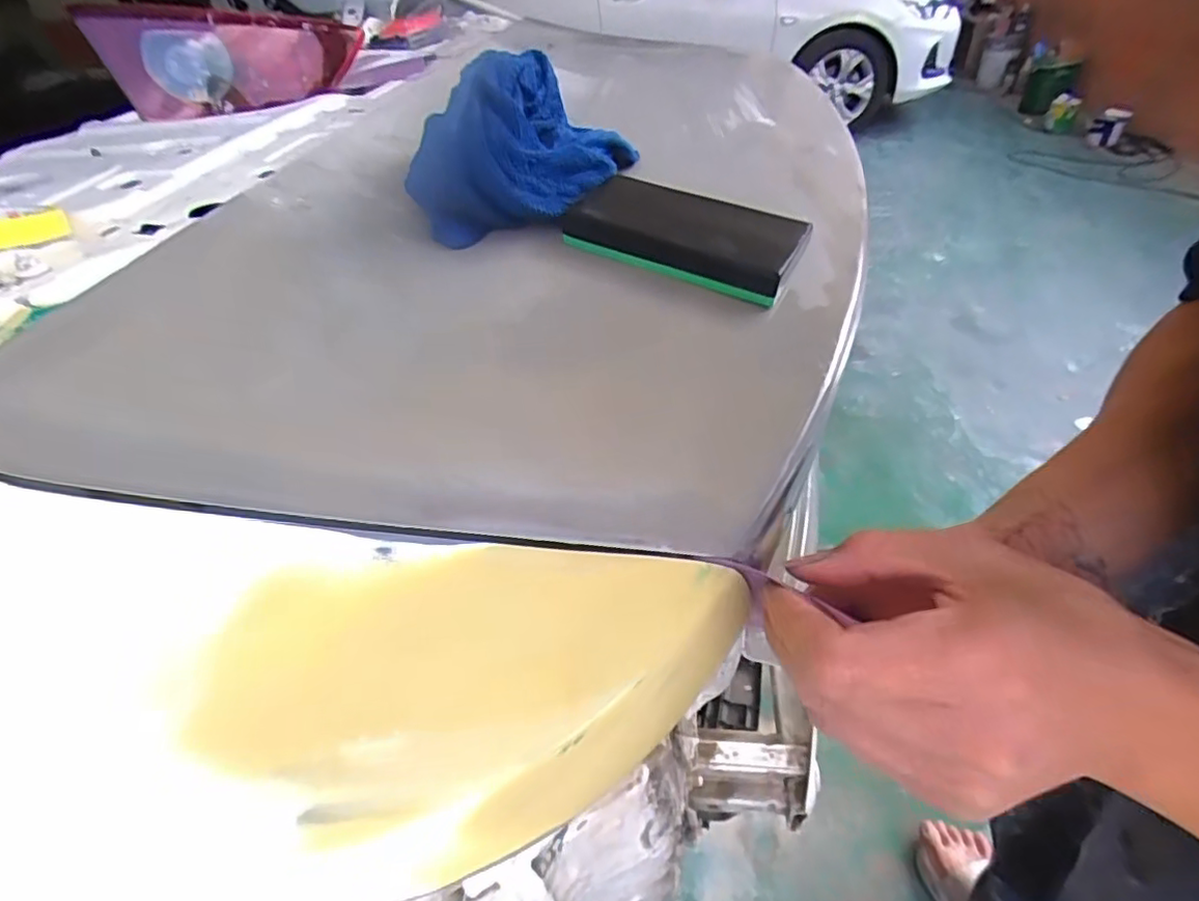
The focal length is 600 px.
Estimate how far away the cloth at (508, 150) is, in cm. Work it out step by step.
Endpoints: (409, 197), (551, 62)
Actual span ≈ 12.1 cm
Span in pixels = √((551 − 409)² + (197 − 62)²) = 196 px
Depth = focal length × actual span / span in pixels = 600 × 12.1 / 196 = 37.0 cm
